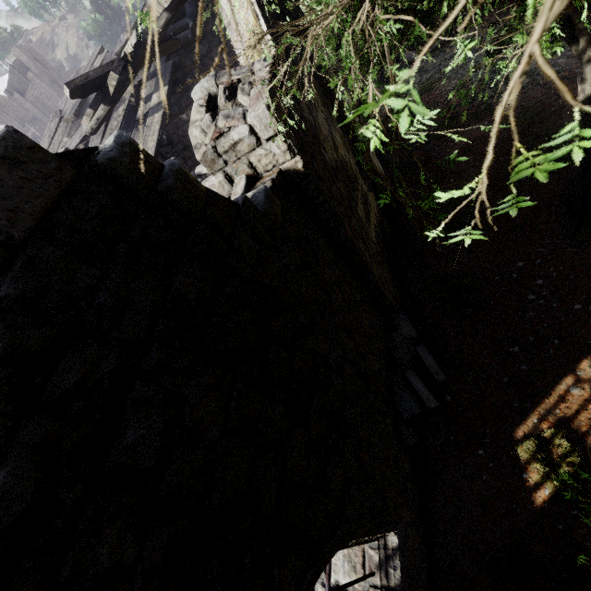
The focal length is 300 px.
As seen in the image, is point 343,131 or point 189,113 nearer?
point 343,131

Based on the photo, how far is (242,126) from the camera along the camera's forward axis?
3.69m

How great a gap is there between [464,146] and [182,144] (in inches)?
489

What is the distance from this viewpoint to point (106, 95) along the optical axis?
24.2 feet

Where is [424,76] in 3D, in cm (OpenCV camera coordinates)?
(646, -1099, 1481)

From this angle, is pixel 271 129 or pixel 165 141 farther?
pixel 165 141

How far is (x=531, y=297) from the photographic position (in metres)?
6.68

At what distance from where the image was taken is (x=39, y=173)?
63.8 inches

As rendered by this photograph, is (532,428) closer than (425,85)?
Yes

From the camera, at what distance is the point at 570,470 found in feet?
16.3

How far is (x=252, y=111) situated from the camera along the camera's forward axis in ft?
11.5

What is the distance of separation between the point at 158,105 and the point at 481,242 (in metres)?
9.89

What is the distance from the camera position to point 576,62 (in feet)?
31.7

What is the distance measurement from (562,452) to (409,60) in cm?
1936

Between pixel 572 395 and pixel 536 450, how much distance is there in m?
1.24

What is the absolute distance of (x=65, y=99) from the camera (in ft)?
37.6

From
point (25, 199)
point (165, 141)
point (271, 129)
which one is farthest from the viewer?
point (165, 141)

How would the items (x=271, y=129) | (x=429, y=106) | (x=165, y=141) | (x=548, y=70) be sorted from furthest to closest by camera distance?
(x=429, y=106) > (x=165, y=141) > (x=271, y=129) > (x=548, y=70)

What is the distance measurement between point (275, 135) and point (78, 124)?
414 inches

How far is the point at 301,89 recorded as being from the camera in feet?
18.5

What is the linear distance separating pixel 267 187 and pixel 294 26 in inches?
196

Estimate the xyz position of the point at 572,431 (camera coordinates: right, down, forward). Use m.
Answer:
(4.86, 2.39, 5.18)

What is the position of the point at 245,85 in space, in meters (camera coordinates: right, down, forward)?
(-0.70, -2.91, 4.09)
